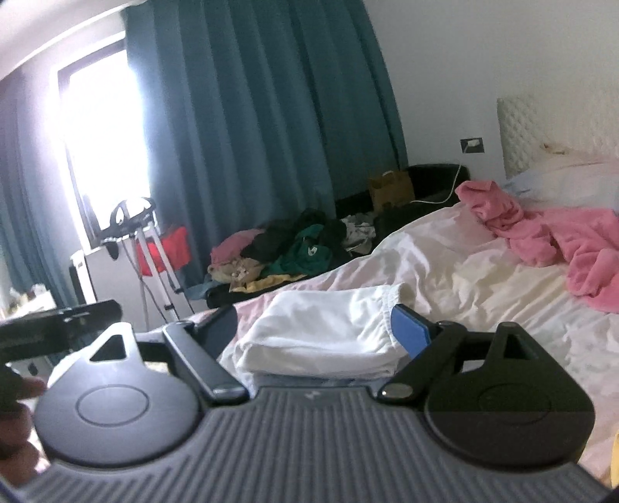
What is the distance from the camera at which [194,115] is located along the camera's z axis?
5.091 feet

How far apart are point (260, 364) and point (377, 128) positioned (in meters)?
1.922

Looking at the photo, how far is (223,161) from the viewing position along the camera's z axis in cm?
166.9

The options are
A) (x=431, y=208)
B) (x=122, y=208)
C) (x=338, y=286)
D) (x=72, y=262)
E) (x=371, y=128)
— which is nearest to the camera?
(x=338, y=286)

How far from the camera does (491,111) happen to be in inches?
47.72

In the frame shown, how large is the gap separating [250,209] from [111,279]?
1109 millimetres

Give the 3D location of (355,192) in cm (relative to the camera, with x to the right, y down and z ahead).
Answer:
(28.8, -34.9, 199.3)

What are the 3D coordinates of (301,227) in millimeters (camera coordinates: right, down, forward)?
(-76, -79, 1627)

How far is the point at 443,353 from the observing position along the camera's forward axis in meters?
0.071

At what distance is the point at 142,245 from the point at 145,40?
4.769ft

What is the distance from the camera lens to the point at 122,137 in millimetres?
1546

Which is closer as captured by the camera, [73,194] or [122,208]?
[122,208]

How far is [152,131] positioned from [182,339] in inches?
73.03

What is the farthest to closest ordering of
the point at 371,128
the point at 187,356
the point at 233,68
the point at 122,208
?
the point at 371,128 → the point at 233,68 → the point at 122,208 → the point at 187,356

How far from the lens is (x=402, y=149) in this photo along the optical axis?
81.67 inches

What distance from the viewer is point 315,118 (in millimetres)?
1803

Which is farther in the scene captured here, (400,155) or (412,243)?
(400,155)

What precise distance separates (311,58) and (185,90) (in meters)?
0.890

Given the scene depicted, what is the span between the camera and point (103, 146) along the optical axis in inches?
59.80

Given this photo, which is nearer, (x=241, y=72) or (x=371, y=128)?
(x=241, y=72)

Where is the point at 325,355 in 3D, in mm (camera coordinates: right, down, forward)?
(19, 193, 459)

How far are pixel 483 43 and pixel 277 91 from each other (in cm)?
131.6

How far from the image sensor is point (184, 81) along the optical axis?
148.5 centimetres
